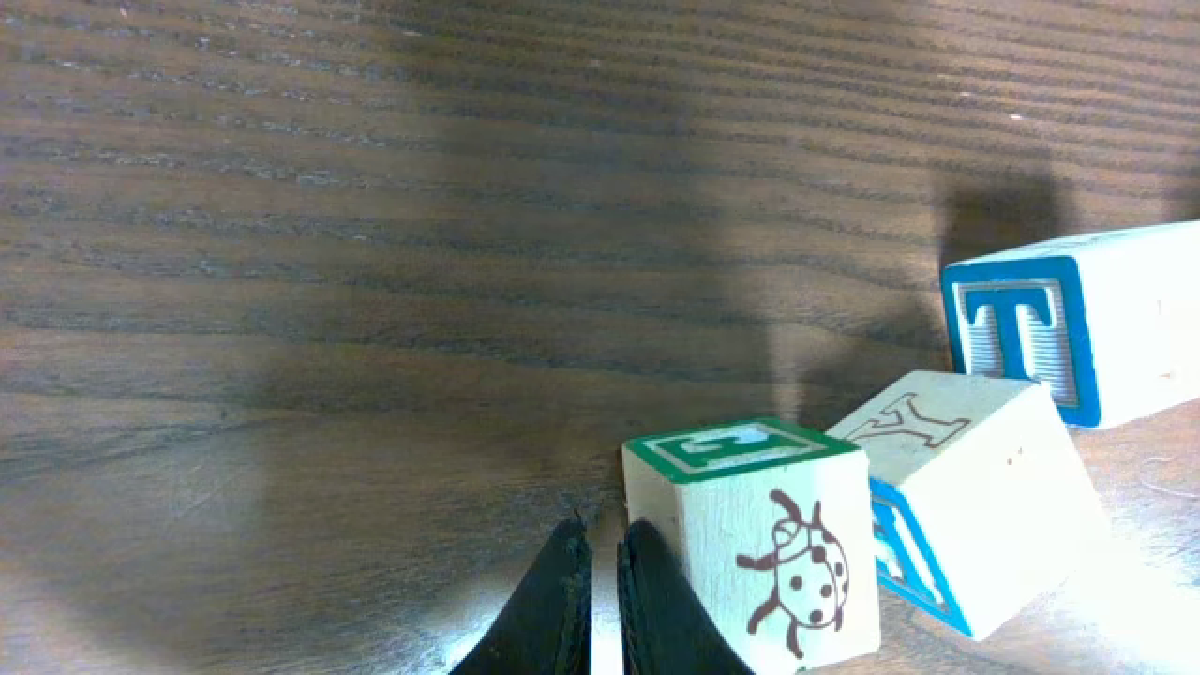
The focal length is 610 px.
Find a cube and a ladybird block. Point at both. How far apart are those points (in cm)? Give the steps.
Cube: at (989, 516), depth ≈ 9.2 cm
Ladybird block: at (747, 488), depth ≈ 8.2 cm
Difference across the image ≈ 4.0 cm
Depth difference = 9.2 - 8.2 = 1.0 cm
Straight-line distance = sqrt(difference across the image^2 + depth difference^2) = sqrt(4.0^2 + 1.0^2) = 4.1 cm
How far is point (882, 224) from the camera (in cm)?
12.1
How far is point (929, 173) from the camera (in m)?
0.12
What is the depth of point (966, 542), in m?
0.09
